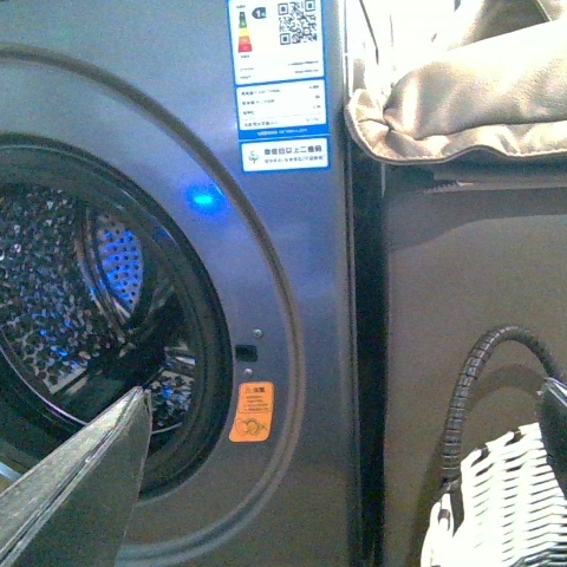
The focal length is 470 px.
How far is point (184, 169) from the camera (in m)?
0.345
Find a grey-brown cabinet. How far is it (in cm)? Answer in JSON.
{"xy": [482, 271], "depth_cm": 33.8}
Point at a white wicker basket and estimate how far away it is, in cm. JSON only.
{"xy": [507, 496], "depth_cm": 32.6}
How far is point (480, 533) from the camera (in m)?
0.308
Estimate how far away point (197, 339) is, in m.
0.397
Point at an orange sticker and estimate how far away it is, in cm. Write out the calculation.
Pixel: (252, 411)
Edges: (236, 410), (272, 414)
Apparent size = sqrt((272 - 236)^2 + (414 - 410)^2) = 36 px
Actual size: about 3.2 cm
Depth = focal length * actual size / apparent size = 470 * 3.2 / 36 = 41.8 cm
